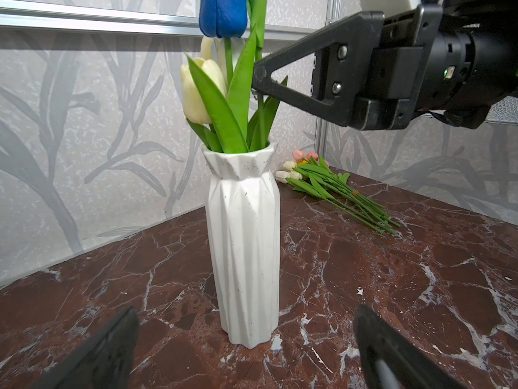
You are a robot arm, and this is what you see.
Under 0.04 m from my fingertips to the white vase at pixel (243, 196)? No
